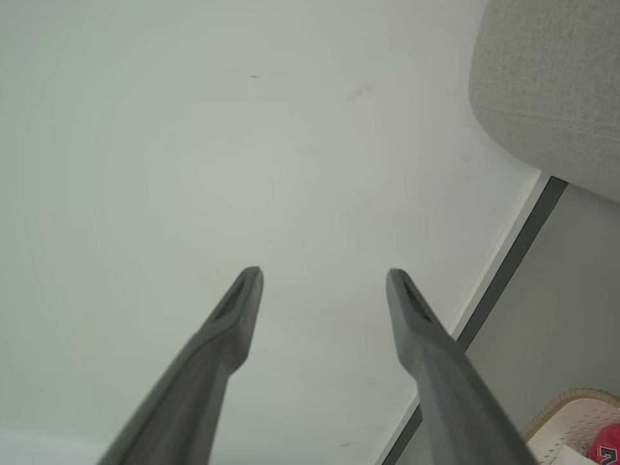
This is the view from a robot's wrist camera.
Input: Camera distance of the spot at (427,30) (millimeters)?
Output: 482
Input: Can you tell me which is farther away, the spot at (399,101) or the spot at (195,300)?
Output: spot at (195,300)
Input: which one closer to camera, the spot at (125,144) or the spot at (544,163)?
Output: spot at (544,163)
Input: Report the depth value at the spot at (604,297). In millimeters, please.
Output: 455
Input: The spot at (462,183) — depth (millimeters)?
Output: 577
